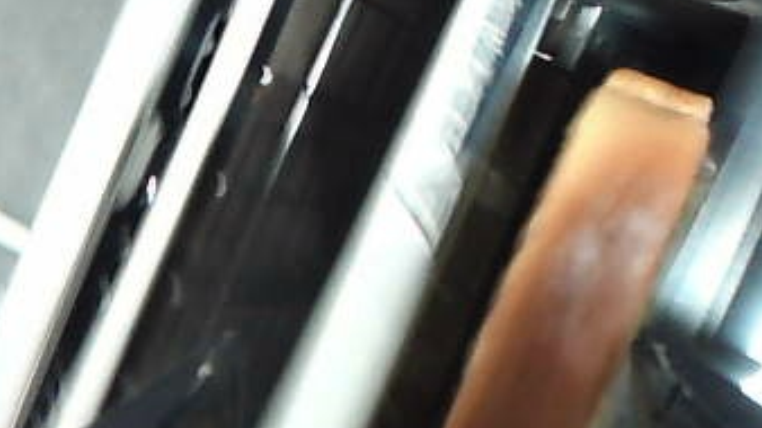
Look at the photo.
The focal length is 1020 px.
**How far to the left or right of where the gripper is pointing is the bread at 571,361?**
2 centimeters to the right

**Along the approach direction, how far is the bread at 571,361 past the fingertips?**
2 centimeters

